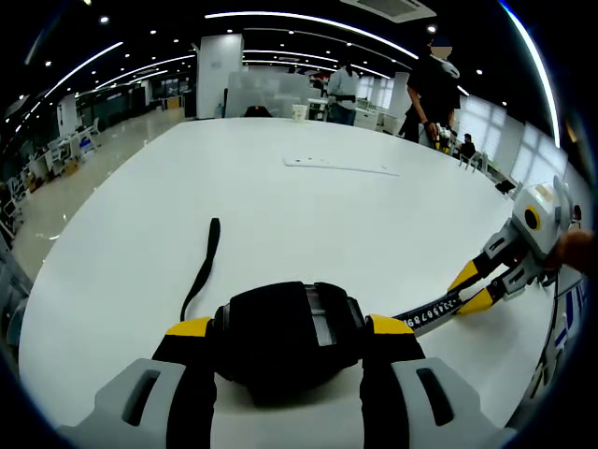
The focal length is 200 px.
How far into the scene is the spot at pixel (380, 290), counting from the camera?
It's roughly 7.4 in from the lens.

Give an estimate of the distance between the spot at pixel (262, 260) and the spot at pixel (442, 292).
About 8.8 in, straight-line.

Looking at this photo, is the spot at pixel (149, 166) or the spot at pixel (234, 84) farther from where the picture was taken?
The spot at pixel (234, 84) is further away.

